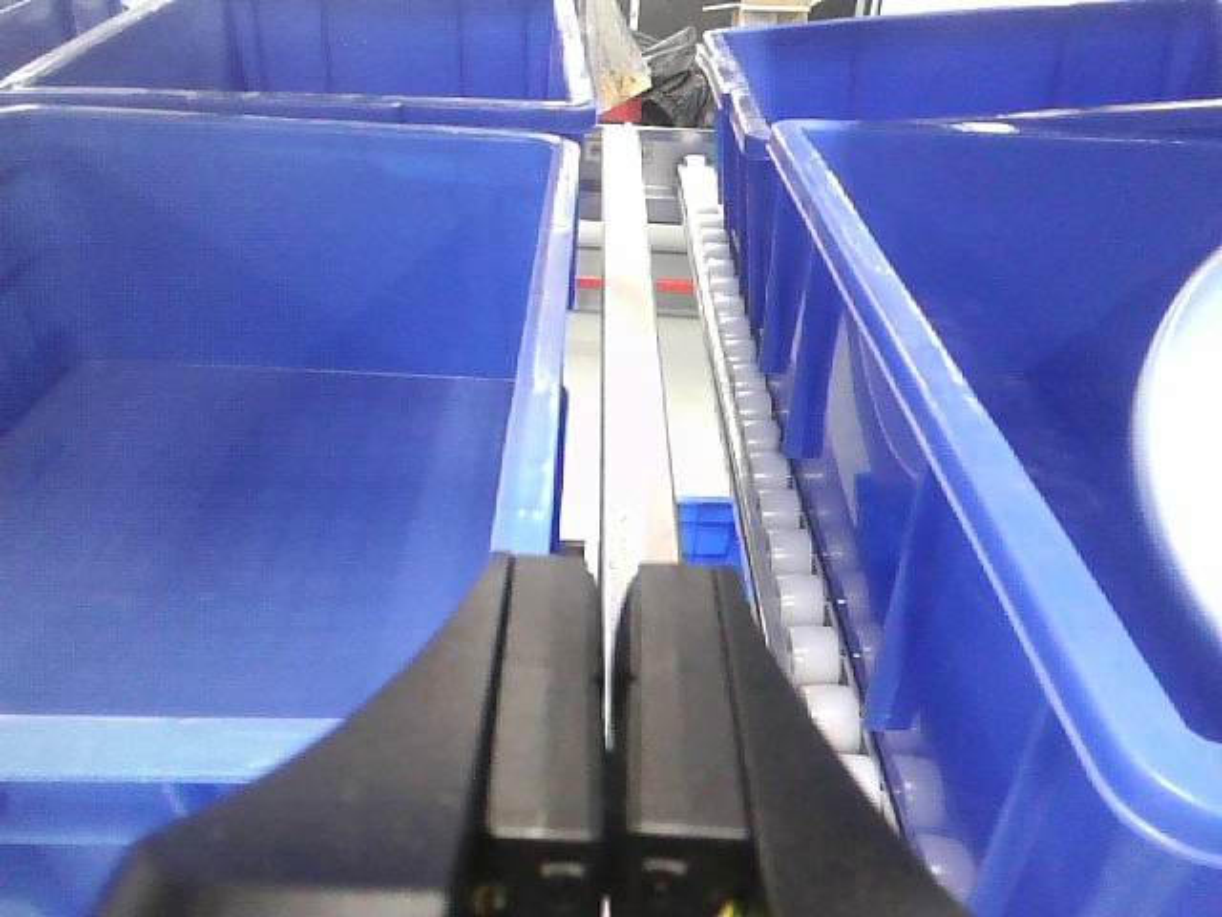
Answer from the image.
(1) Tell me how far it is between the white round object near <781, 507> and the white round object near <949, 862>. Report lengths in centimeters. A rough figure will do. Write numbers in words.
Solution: Twenty-three centimetres.
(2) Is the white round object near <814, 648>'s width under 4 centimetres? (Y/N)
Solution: Y.
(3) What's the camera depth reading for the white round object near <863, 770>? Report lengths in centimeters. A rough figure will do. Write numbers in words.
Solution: Thirty-eight centimetres.
